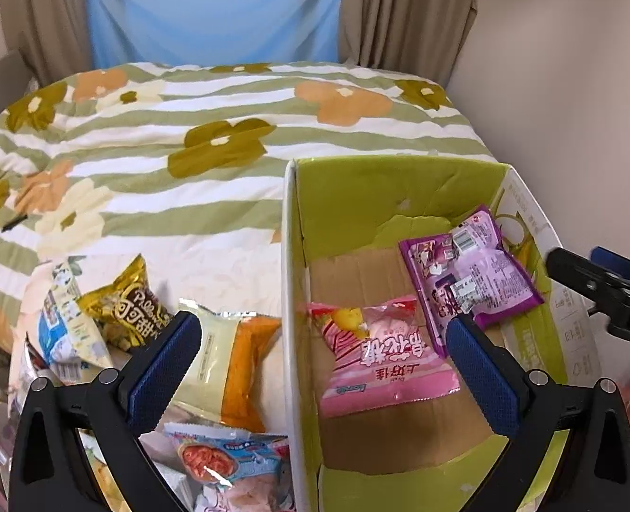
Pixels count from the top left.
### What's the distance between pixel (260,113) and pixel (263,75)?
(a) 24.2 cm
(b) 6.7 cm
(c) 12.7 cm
a

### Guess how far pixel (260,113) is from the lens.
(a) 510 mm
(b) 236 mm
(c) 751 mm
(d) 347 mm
c

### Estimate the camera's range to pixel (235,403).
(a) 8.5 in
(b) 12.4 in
a

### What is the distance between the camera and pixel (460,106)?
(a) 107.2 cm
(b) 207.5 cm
a

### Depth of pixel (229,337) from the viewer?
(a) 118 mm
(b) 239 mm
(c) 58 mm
b

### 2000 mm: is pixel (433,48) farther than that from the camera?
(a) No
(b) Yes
a

